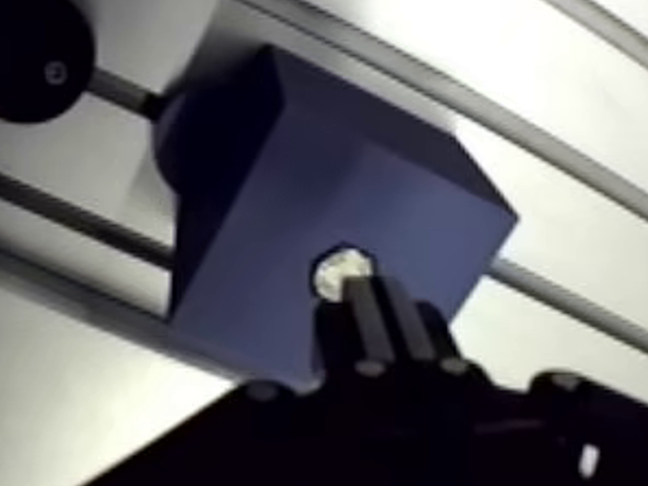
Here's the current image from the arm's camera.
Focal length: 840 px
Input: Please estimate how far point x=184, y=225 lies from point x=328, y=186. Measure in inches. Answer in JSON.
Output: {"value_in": 2.3}
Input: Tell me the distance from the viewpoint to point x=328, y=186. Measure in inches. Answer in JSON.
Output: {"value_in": 8.8}
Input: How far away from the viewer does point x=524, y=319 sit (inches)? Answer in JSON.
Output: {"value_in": 13.1}
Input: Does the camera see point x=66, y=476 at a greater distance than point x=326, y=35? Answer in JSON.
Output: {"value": true}
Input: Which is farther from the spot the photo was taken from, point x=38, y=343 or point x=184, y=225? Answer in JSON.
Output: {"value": "point x=38, y=343"}
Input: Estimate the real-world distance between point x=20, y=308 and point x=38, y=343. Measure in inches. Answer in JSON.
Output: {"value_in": 0.6}
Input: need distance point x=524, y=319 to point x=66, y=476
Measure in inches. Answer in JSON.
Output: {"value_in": 7.9}
